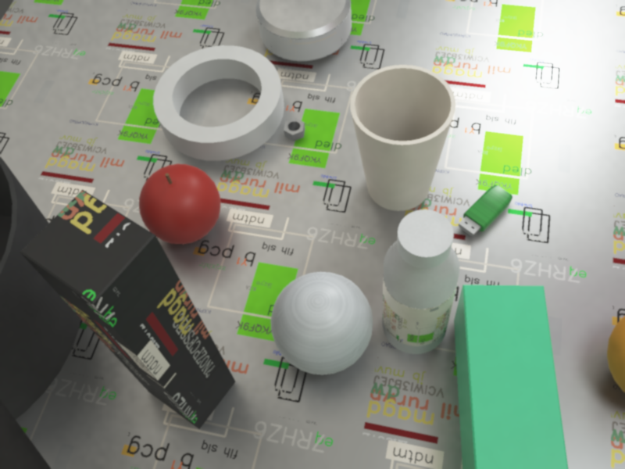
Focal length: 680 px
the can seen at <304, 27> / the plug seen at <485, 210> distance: 8.8 in
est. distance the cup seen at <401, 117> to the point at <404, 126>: 0.3 in
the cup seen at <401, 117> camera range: 20.0 in
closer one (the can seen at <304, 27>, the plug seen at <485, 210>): The plug
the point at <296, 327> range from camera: 16.4 in
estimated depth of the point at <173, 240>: 19.6 in
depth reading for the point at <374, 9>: 25.2 in
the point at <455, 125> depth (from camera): 22.1 in
